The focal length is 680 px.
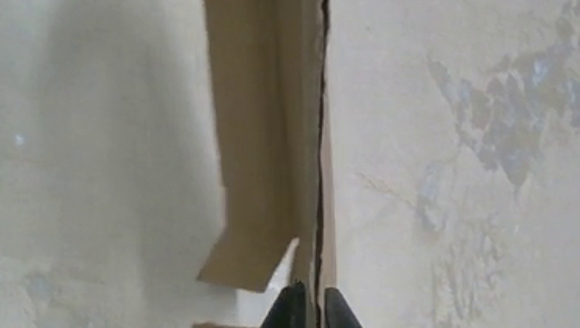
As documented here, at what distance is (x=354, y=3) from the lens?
0.453m

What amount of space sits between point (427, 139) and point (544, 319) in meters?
0.168

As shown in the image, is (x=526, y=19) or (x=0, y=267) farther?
(x=526, y=19)

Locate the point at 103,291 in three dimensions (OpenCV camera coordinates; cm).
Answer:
(-10.5, 7.2, 39.0)

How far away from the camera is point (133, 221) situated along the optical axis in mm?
397

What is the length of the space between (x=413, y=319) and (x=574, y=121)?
205 millimetres

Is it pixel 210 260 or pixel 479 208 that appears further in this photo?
pixel 479 208

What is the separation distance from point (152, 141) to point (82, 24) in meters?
0.077

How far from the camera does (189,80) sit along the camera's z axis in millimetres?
411

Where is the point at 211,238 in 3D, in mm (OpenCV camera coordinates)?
(-47, 45, 413)

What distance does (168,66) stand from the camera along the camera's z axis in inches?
16.02

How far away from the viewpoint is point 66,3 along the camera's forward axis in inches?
15.25

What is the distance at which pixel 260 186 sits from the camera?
1.380 ft

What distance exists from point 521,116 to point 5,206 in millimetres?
356

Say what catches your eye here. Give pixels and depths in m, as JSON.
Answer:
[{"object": "paper box", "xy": [250, 82], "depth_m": 0.419}]

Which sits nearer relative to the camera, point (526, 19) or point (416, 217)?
point (416, 217)

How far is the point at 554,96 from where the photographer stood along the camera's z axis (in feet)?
1.684

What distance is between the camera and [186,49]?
1.350ft
